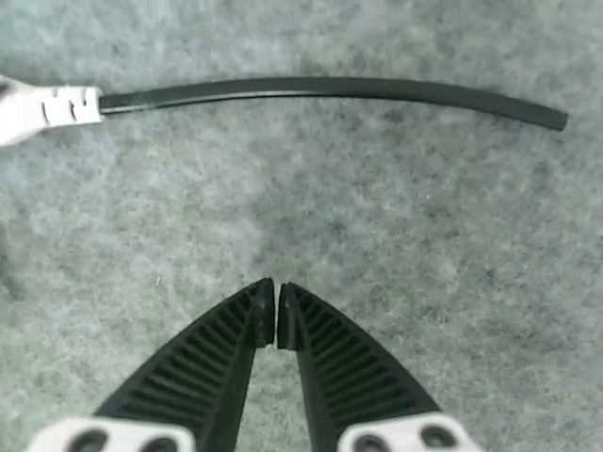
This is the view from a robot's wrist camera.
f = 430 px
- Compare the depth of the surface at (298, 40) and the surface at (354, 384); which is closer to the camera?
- the surface at (354, 384)
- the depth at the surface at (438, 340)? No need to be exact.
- 14cm
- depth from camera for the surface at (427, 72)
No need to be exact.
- 12cm
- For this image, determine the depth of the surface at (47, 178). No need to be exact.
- 13cm
